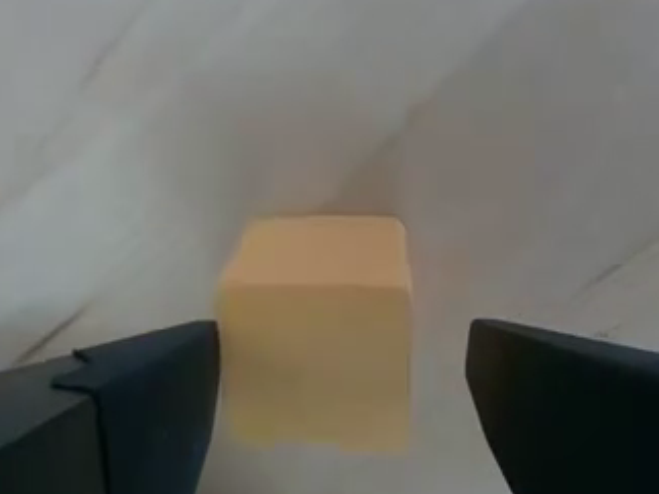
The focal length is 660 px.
The real-world length of the small orange block comes to approximately 3.8 centimeters.
The depth of the small orange block is 9.6 centimeters.
The breadth of the small orange block is about 2.7 centimeters.
